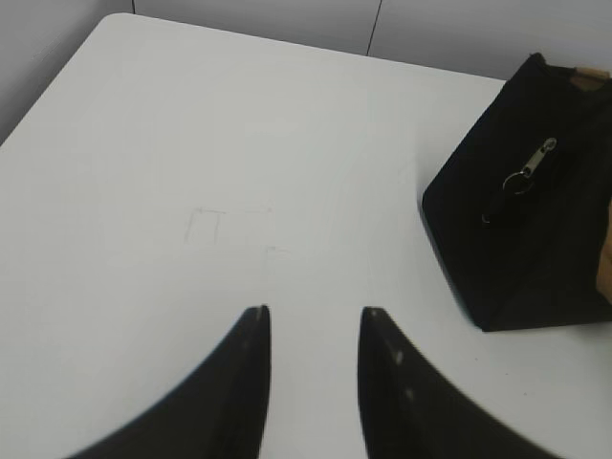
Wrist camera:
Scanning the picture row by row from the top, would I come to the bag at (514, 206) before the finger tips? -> Yes.
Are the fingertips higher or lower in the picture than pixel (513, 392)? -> Higher.
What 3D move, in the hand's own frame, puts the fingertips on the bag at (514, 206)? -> Right 0.155 m, down 0.047 m and forward 0.243 m.
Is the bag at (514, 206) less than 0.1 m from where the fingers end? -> No.
